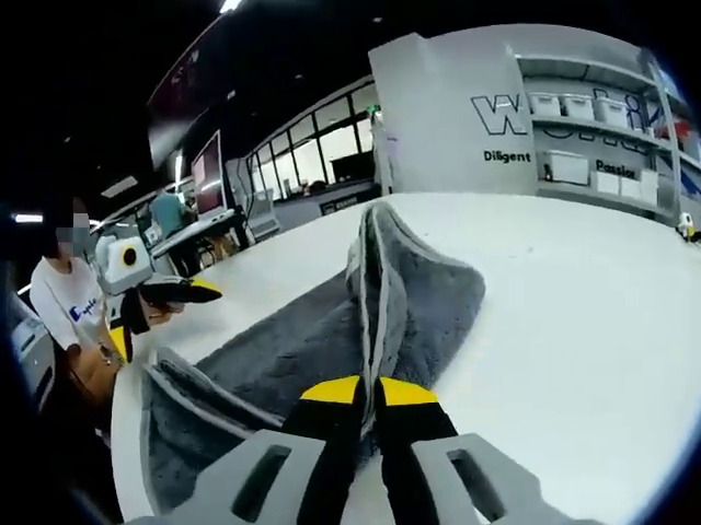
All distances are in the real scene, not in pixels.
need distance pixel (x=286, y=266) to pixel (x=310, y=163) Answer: 466.9 centimeters.
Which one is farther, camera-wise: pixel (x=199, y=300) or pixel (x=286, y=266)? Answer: Pixel (x=286, y=266).
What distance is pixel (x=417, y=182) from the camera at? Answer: 257.6 centimeters.
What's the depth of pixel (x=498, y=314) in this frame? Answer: 20.2 centimeters.
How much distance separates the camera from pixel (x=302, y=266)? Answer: 42.6 centimeters.
